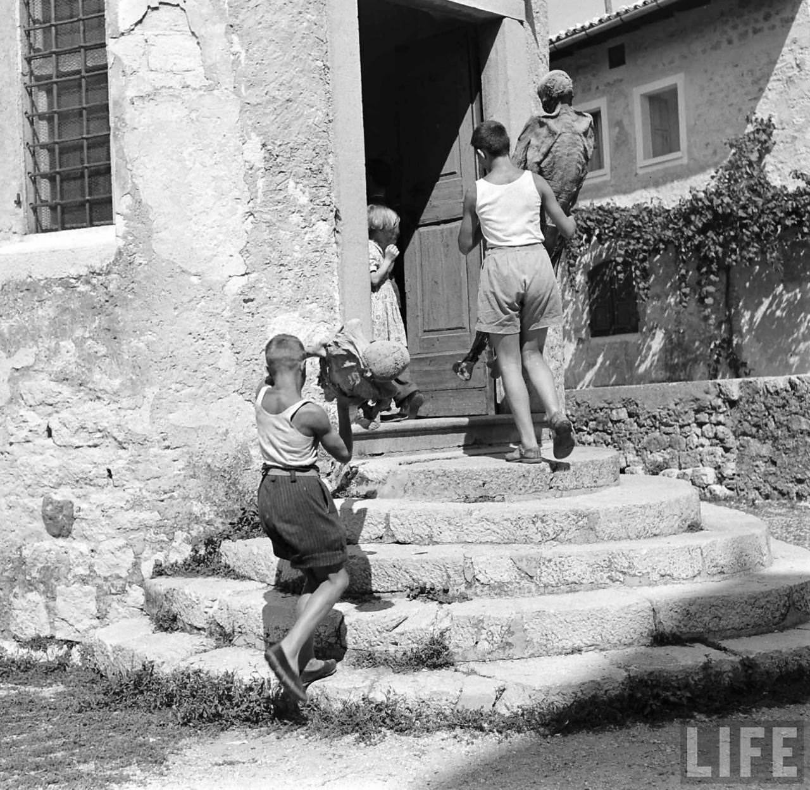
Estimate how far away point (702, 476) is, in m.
11.87
